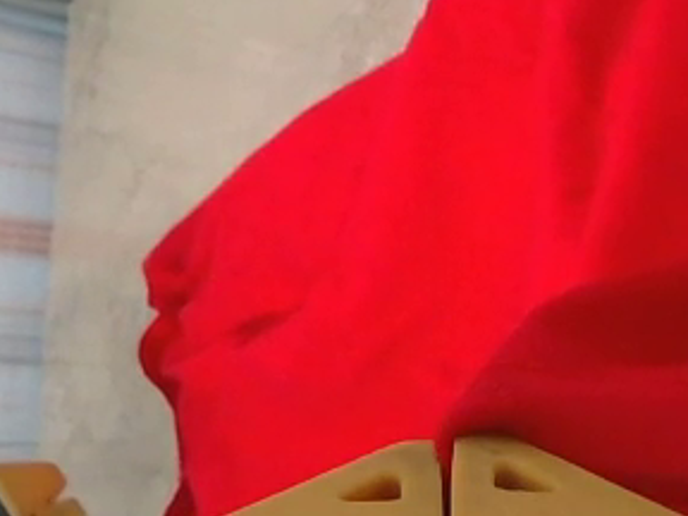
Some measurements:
**I want to know how far pixel 280,395 is from the camera. Use centimeters.**
47.2

**how far between pixel 263,428 and pixel 488,507
Use centimeters.**
41.5

**Give me the range from the camera to pixel 488,507. Use centimeters.**
7.7

**Which is nearer to the camera, would you say: pixel 106,464 or pixel 371,467?**
pixel 371,467

**Kindly provide the distance between pixel 84,75 and pixel 187,173. Use centimeters.**
29.0

**What is the true 3D distance from pixel 106,464 to pixel 280,395, in centimeters?**
28.5

**Pixel 263,428 is how far from the camera, in centimeters?**
48.5

**What's the distance to pixel 187,173 from the camera position, in centimeters?**
65.2

